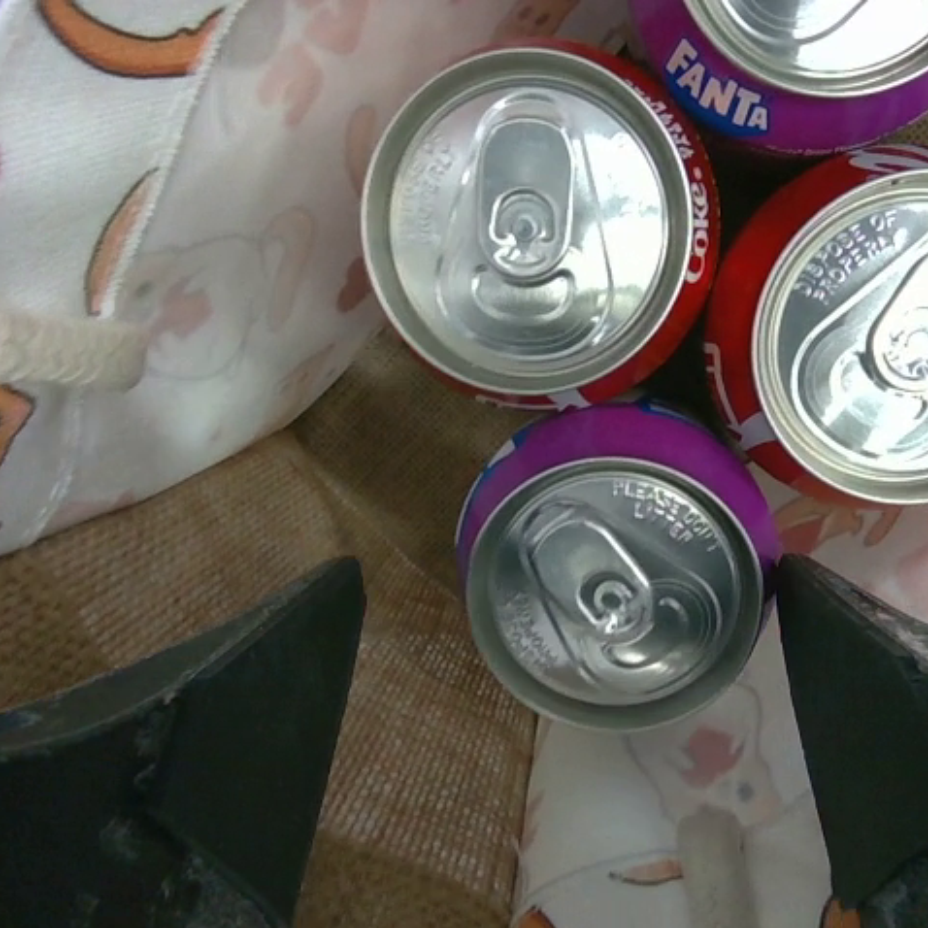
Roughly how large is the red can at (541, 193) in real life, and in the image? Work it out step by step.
True size ≈ 5.9 cm
Edge pixels: (541, 43), (541, 408)
Size in the image = 408 − 43 = 365 px
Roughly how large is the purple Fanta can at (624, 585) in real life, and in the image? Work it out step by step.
True size ≈ 6.0 cm
Edge pixels: (587, 408), (655, 725)
Size in the image = √((655 − 587)² + (725 − 408)²) = 324 px
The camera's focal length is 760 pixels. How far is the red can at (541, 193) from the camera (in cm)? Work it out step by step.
Distance from the camera = focal length × true size / size in the image = 760 × 5.9 / 365 = 12.3 cm
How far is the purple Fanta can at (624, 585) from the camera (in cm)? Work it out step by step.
Distance from the camera = focal length × true size / size in the image = 760 × 6.0 / 324 = 14.1 cm
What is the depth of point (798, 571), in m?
0.131
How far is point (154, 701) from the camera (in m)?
0.079
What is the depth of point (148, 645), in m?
0.133
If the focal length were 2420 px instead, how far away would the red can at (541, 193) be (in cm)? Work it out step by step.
Distance from the camera = focal length × true size / size in the image = 2420 × 5.9 / 365 = 39.1 cm
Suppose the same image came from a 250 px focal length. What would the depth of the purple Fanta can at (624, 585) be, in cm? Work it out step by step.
Distance from the camera = focal length × true size / size in the image = 250 × 6.0 / 324 = 4.6 cm
